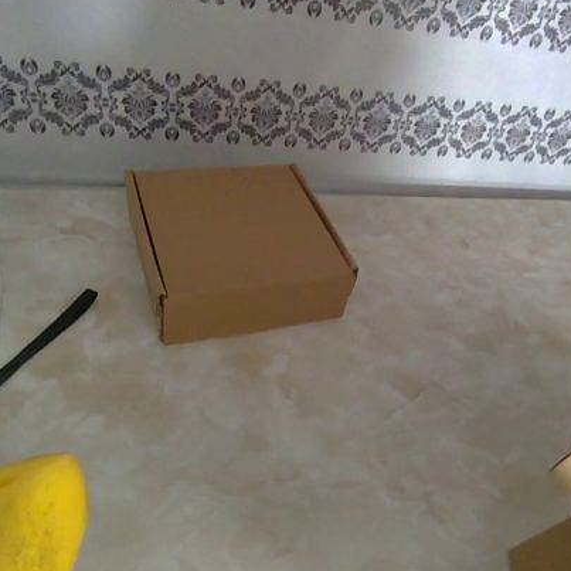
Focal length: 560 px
> What lateral offset do the fingertips have to make up to be aligned with the black strap @ (29, 356)?
20.8 cm to the left
> How far forward until the jaws are level with the black strap @ (29, 356)?
approximately 24.8 cm
